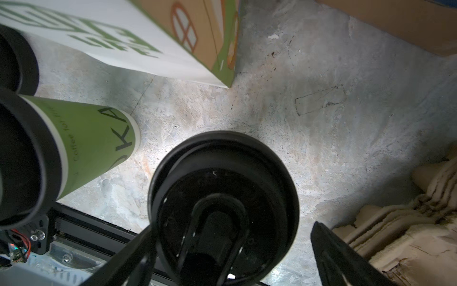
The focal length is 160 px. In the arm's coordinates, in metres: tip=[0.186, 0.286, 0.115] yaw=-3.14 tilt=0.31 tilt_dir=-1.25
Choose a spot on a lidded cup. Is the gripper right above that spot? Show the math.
Lidded cup: pixel (222, 173)
Going straight down, the gripper lands at: (233, 232)
Gap right in the image ~ -0.003 m
Gap up in the image ~ 0.038 m
Image right, in the arm's axes = (cos(yaw), sin(yaw)) = (cos(-3.14), sin(-3.14)) = (-1.000, -0.002)
Image up, in the arm's axes = (-sin(yaw), cos(yaw)) = (0.002, -1.000)
Move = gap right * image right + gap up * image up = -0.003 * (-1.000, -0.002) + 0.038 * (0.002, -1.000) = (0.003, -0.038) m
New position = tip + move = (0.186, 0.286) + (0.003, -0.038) = (0.189, 0.248) m
Length of the move = sqrt(0.003**2 + (-0.038)**2) = 0.038 m
Lined up (within 0.02 m)? 0.038 >= 0.02, so no
